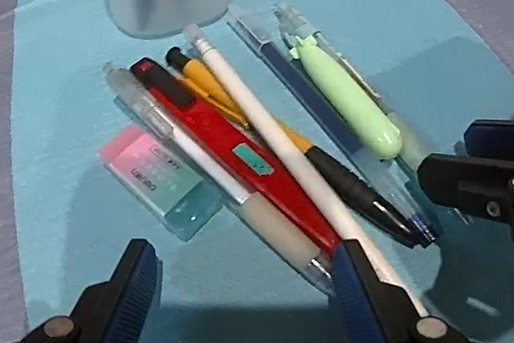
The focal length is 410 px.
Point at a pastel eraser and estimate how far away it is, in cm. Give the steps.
Pixel: (156, 181)
Endpoints: (139, 202), (181, 159)
Span in the image = √((181 - 139)² + (202 - 159)²) = 60 px
Physical span ≈ 2.2 cm
Distance from the camera = focal length · physical span / span in the image = 410 · 2.2 / 60 = 15.0 cm
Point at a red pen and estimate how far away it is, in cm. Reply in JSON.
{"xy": [238, 154], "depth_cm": 14.8}
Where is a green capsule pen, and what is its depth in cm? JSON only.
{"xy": [350, 99], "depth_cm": 15.5}
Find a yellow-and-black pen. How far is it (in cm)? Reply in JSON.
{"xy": [312, 154], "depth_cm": 14.8}
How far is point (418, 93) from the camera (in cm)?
17.5
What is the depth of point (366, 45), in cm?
19.4
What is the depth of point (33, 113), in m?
0.17
